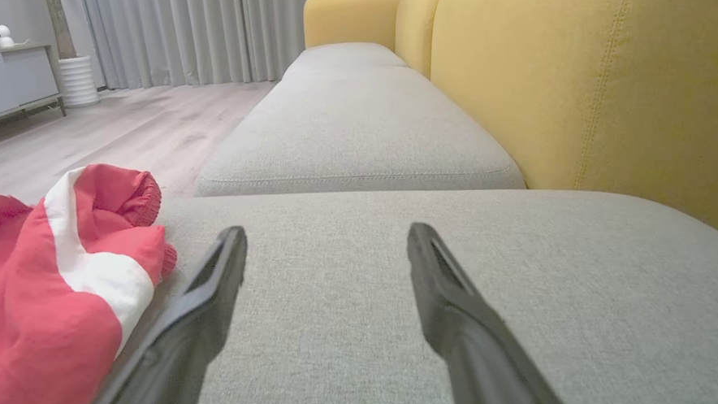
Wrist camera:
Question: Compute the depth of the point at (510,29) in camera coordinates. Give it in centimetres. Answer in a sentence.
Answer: From the look of it, the point at (510,29) is 77.5 cm from the camera.

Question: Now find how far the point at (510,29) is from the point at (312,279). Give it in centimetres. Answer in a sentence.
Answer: The actual distance between the point at (312,279) and the point at (510,29) is close to 68.7 cm.

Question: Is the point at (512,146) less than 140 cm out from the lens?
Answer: yep

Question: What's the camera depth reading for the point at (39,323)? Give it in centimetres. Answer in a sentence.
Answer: The point at (39,323) lies at roughly 18.5 cm from the camera.

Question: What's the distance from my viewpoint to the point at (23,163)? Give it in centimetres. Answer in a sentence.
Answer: Along the camera's viewing axis, the point at (23,163) is 176.5 cm out.

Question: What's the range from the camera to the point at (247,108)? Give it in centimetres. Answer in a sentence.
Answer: From the lens, the point at (247,108) is about 263.9 cm away.

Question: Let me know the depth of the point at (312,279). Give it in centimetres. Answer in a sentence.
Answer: From the viewpoint of this photo, the point at (312,279) is 30.1 cm away.

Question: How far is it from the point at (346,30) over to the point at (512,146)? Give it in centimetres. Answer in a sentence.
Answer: The distance separating the point at (346,30) and the point at (512,146) is roughly 228.6 cm.

